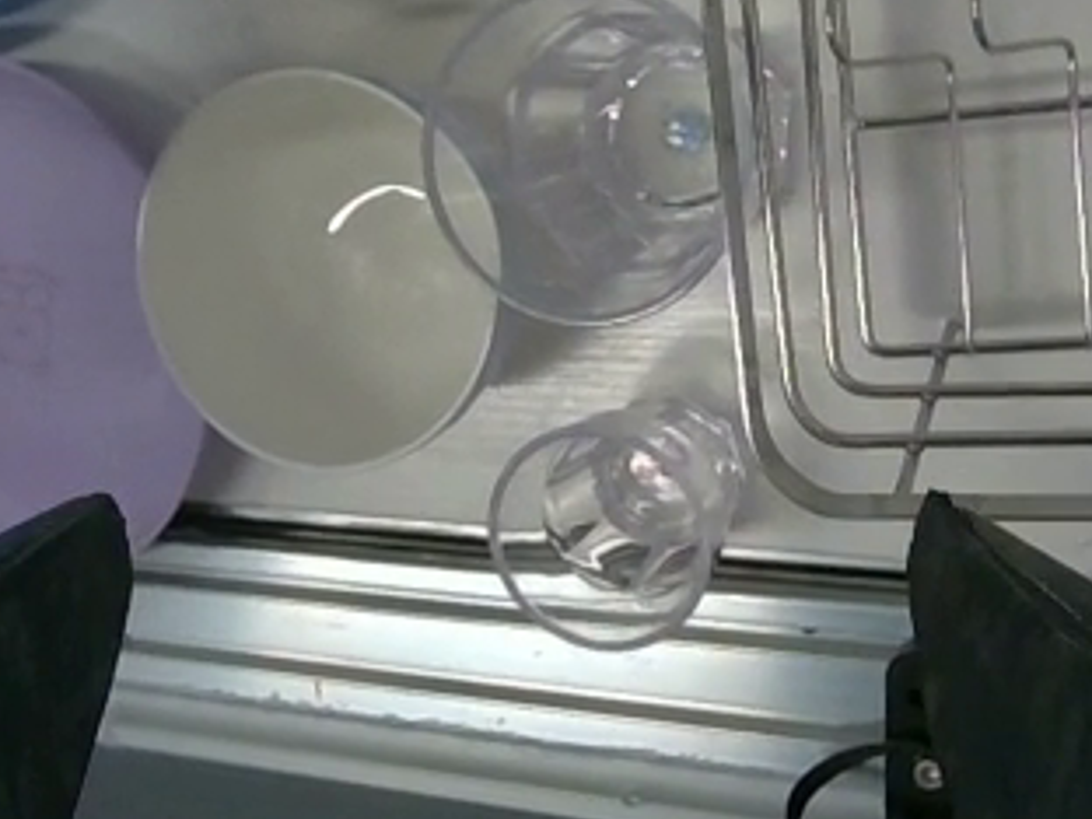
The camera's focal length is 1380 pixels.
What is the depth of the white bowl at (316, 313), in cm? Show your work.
Real size ≈ 12.4 cm
Edge pixels: (228, 89), (385, 459)
Size in pixels = √((385 − 228)² + (459 − 89)²) = 402 px
Distance = focal length × real size / size in pixels = 1380 × 12.4 / 402 = 42.6 cm
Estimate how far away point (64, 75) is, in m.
0.487
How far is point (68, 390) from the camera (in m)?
0.512
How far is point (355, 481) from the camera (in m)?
0.481
